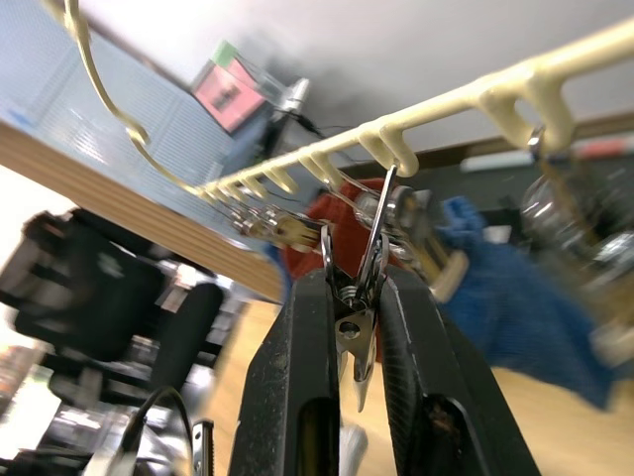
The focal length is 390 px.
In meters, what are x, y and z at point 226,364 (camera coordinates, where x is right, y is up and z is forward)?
(-0.181, -0.250, 0.761)

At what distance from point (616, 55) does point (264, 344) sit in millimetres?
106

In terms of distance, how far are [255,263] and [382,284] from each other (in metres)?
0.470

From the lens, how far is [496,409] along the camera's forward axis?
61 millimetres

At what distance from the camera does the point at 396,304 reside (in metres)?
0.079

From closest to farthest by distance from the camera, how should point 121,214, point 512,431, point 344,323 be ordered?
point 512,431 < point 344,323 < point 121,214

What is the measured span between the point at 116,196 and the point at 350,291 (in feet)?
1.449

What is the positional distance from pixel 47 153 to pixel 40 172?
2.2 cm

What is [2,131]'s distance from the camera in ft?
1.333

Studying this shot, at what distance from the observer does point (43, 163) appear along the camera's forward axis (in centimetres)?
42.1

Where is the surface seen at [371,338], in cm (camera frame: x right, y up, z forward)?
(1.4, -2.7, 10.3)

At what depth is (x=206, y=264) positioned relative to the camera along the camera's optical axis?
515mm

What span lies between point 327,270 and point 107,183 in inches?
17.42

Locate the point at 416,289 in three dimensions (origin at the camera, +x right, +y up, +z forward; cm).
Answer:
(2.1, -1.1, 8.2)

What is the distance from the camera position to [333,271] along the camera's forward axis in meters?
0.097

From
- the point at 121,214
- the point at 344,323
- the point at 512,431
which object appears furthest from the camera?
the point at 121,214

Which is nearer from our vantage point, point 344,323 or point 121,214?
point 344,323

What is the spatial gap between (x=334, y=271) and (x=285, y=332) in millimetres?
28

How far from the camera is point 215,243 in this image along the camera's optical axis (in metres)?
0.522

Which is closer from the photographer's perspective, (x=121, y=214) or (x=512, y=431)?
(x=512, y=431)

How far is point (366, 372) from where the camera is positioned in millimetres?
112

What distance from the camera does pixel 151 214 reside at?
0.478 metres
